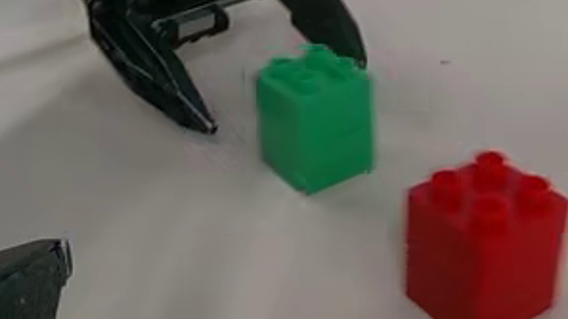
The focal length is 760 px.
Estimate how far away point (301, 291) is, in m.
0.225
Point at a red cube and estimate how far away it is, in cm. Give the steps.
Pixel: (486, 222)
Opposite edges: (408, 249), (559, 253)
Size in pixels = sqrt((559 - 408)^2 + (253 - 249)^2) = 151 px
Actual size ≈ 3.9 cm
Depth = focal length * actual size / size in pixels = 760 * 3.9 / 151 = 19.6 cm
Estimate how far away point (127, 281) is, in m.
0.234
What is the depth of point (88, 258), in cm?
24.5
